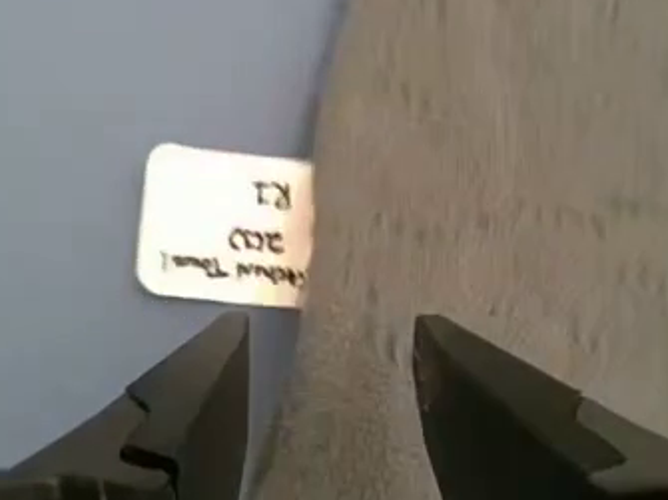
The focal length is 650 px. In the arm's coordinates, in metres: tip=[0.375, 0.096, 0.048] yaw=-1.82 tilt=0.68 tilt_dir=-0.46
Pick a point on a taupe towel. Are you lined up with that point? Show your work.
Taupe towel: at (611, 126)
Where the gripper would land if lowered vertically: (287, 363)
Error right in the image ≈ 0.086 m
Error up in the image ≈ 0.062 m
Image right, in the arm's axes = (cos(yaw), sin(yaw)) = (cos(-1.82), sin(-1.82)) = (-0.247, -0.969)
Image up, in the arm's axes = (-sin(yaw), cos(yaw)) = (0.969, -0.247)
Move = error right × image right + error up × image up = 0.086 × (-0.247, -0.969) + 0.062 × (0.969, -0.247) = (0.039, -0.099) m
Target = tip + move = (0.375, 0.096) + (0.039, -0.099) = (0.414, -0.003) m
Distance to move = √(0.039² + (-0.099)²) = 0.106 m
Lined up (within 0.02 m)? 0.106 ≥ 0.02, so no
